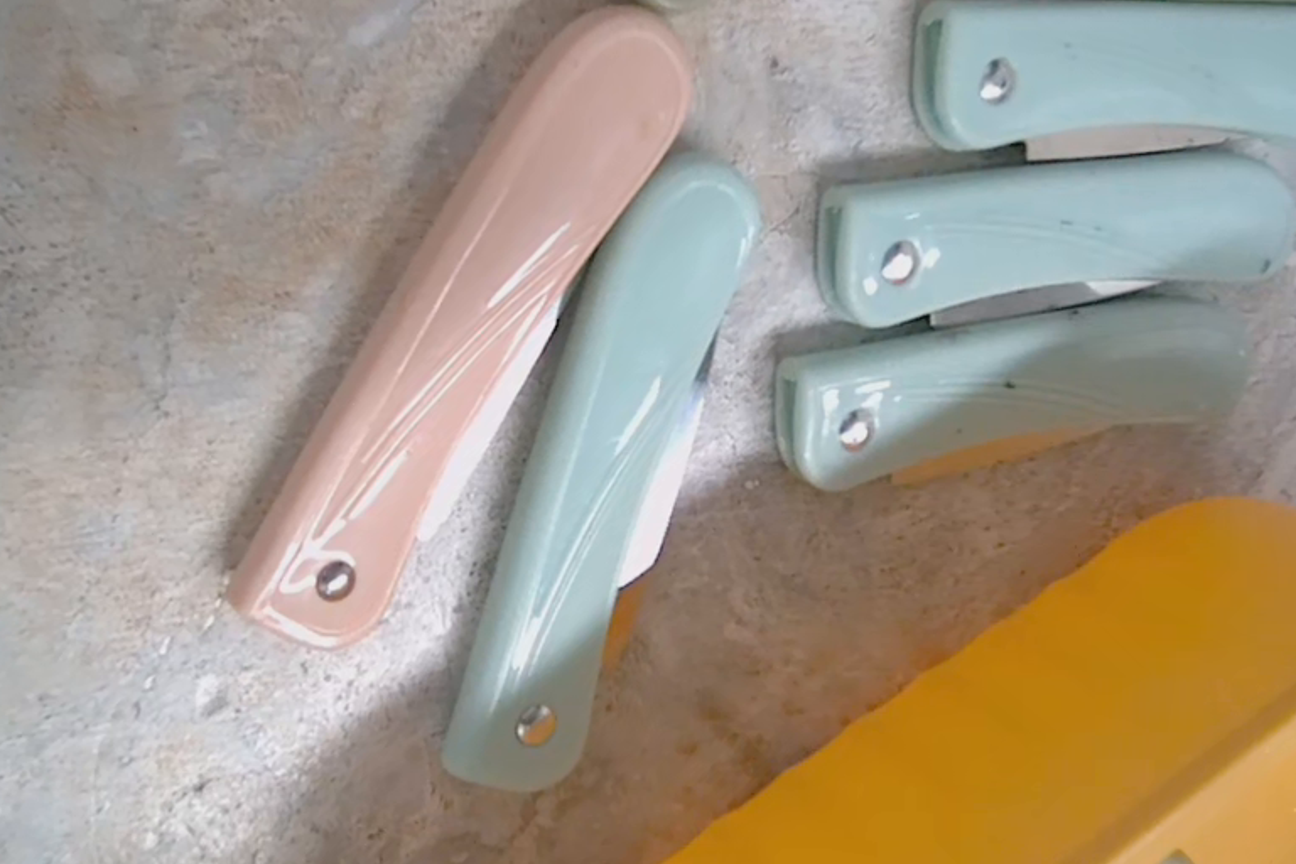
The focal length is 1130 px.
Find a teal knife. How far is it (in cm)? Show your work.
Pixel: (660, 280)
Opposite edges: (506, 789), (699, 156)
Size in pixels = sqrt((699 - 506)^2 + (789 - 156)^2) = 662 px
Physical size ≈ 9.4 cm
Depth = focal length * physical size / size in pixels = 1130 * 9.4 / 662 = 16.0 cm
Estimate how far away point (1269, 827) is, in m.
0.241
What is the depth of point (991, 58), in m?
0.180
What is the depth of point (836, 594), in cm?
20.0
